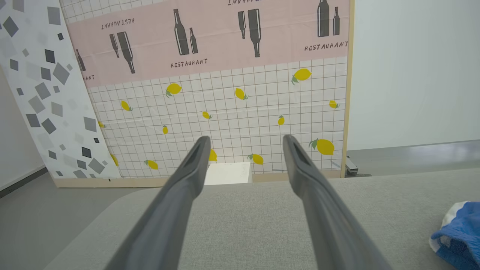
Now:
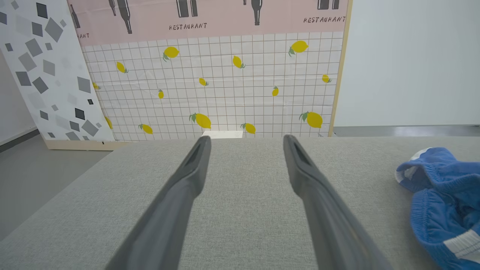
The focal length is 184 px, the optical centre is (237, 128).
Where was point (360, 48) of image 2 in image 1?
[366, 69]
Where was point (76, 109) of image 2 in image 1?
[83, 148]
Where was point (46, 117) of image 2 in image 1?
[54, 157]
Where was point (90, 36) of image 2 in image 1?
[95, 78]
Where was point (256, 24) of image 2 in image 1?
[256, 56]
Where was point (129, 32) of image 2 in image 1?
[133, 72]
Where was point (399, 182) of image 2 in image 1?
[436, 252]
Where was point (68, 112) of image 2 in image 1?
[75, 151]
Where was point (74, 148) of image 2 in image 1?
[82, 186]
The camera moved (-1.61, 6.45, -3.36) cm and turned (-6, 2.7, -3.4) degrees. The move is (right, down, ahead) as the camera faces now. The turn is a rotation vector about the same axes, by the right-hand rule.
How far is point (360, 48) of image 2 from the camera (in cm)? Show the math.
Same point in image 1: (366, 69)
Lens distortion: small
Without the rotation = (366, 69) rotated by (6, -2.7, 3.4) degrees = (362, 57)
Disparity in y = 57 - 48 = 9 px, too small to triangulate
Depth by eye: about 94.1 cm
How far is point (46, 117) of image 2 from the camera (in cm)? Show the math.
Same point in image 1: (54, 157)
Lens distortion: too large to triangulate
Depth by eye: about 111.1 cm
